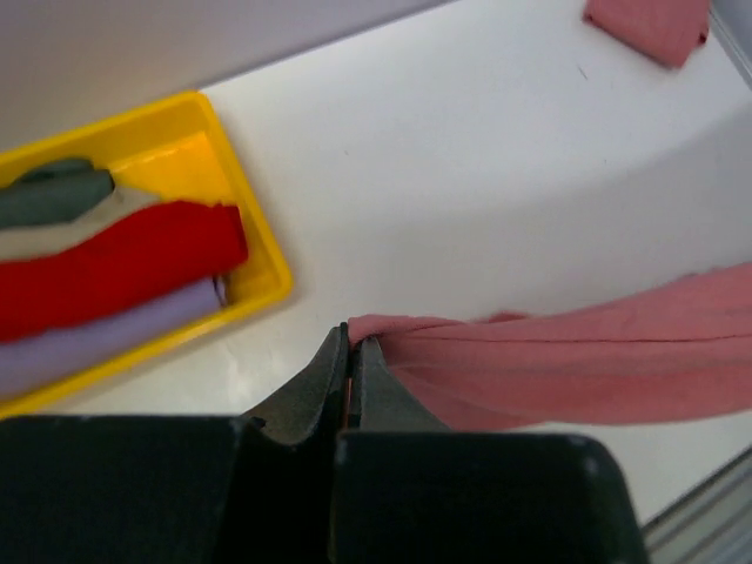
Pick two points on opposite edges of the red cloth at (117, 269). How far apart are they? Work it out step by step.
Actual size ~ 8.0 cm
Opposite edges: (103, 231), (131, 307)
Apparent size = sqrt((131 - 103)**2 + (307 - 231)**2) = 81 px
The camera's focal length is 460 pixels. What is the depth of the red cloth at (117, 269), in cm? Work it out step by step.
Depth = focal length * actual size / apparent size = 460 * 8.0 / 81 = 45.4 cm
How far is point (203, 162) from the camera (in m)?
0.533
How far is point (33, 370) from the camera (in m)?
0.423
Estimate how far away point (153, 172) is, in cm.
52.2
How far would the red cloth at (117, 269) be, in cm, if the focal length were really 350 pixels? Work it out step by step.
Depth = focal length * actual size / apparent size = 350 * 8.0 / 81 = 34.6 cm
